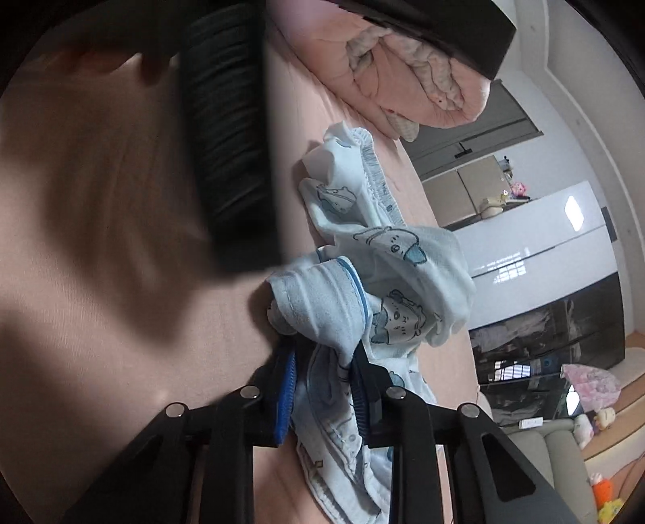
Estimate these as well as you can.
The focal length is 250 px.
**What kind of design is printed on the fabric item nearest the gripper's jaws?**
Cartoon animal-like characters

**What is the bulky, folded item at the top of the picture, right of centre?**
A folded pink quilt or comforter

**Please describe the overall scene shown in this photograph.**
A black two-jawed gripper is positioned at a crumpled, light blue printed garment lying on a pink sheet. The view is turned sideways, and the room behind contains cabinets, a glossy panelled unit and some plush toys.

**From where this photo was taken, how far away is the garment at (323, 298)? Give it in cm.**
11.2 centimetres

